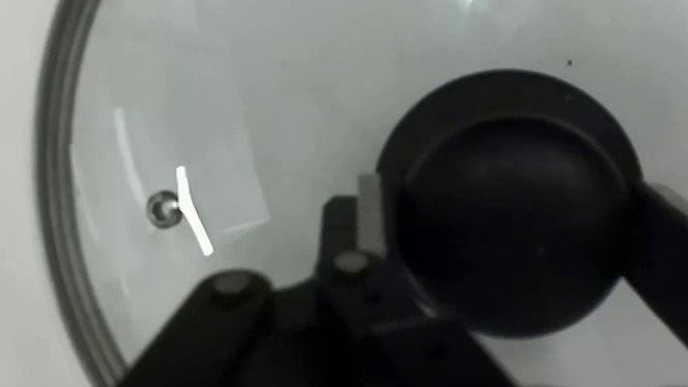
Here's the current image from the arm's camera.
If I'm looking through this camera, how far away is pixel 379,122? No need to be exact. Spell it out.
twenty-one centimetres

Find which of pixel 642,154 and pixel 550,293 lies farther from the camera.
pixel 642,154

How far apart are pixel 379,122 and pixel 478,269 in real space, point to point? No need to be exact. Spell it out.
seven centimetres

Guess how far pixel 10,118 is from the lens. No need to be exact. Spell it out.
twenty-three centimetres

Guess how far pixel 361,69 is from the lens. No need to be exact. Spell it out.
twenty-one centimetres

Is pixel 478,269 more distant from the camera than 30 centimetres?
no

